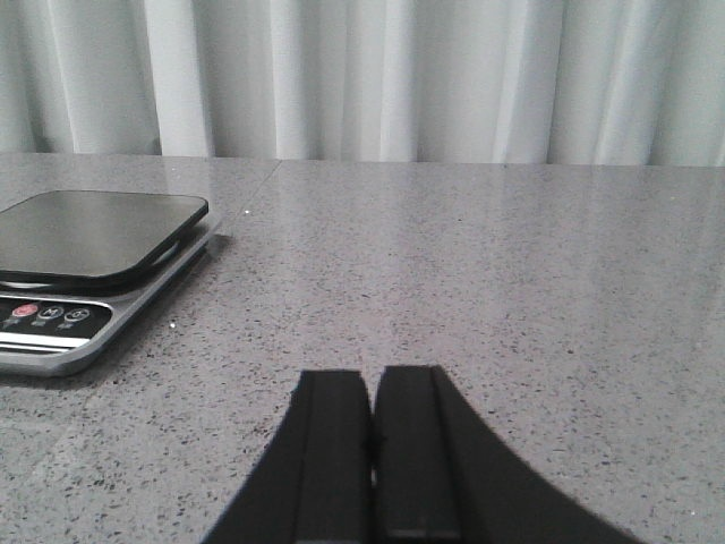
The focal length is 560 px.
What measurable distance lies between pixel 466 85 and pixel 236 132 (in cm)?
29.5

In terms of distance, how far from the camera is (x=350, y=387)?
98 millimetres

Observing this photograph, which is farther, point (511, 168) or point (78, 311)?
point (511, 168)

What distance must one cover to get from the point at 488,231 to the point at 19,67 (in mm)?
624

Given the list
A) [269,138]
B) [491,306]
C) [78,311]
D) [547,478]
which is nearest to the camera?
[547,478]

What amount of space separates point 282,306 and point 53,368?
130 millimetres

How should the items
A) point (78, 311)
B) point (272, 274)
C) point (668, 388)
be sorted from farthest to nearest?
point (272, 274) > point (78, 311) > point (668, 388)

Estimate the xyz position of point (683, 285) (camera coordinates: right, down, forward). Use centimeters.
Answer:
(22.0, 1.8, 38.1)

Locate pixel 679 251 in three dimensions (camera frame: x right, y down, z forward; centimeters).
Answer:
(24.9, -0.6, 43.7)

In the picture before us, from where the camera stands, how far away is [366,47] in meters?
0.668

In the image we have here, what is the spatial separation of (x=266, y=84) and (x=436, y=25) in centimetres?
21.6

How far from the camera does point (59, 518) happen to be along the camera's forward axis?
0.203 m

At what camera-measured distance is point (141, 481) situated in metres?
0.219

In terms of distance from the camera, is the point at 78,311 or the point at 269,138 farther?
the point at 269,138

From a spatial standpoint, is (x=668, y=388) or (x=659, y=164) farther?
(x=659, y=164)

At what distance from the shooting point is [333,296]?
36.2 centimetres

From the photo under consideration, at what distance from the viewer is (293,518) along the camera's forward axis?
0.067 meters

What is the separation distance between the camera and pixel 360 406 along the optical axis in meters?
0.092

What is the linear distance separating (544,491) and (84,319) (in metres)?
0.276

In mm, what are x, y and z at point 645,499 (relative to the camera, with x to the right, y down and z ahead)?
(108, 91, 212)

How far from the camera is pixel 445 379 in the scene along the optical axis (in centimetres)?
10.1

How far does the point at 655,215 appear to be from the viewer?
1.672ft

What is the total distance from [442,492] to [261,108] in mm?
685
